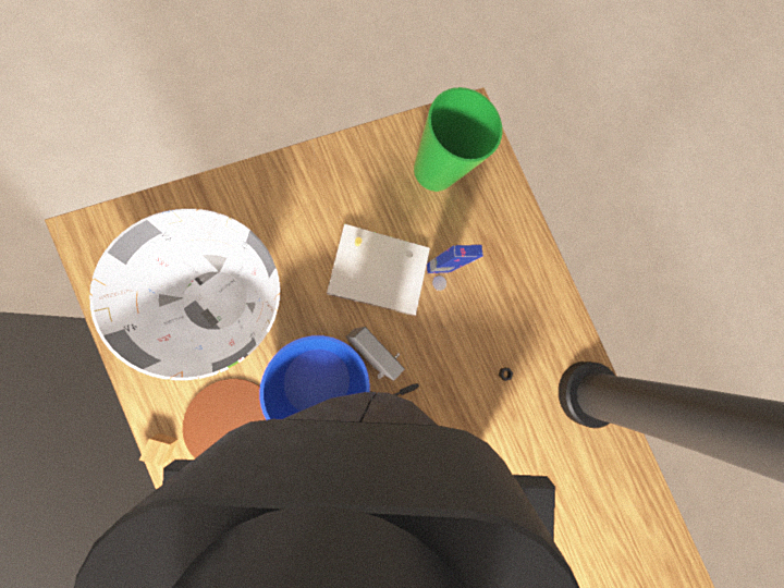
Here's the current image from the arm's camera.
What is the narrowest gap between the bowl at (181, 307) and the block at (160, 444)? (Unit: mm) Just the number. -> 96
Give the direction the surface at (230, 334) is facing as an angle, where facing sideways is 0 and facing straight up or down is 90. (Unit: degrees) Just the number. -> 32
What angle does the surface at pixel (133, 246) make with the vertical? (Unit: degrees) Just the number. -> 27
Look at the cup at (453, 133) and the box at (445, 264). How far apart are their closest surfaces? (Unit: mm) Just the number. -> 91
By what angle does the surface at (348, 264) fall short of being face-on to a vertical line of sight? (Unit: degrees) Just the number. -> 0
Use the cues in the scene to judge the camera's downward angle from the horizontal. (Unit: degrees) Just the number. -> 77
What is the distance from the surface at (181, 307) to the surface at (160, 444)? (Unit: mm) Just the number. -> 147
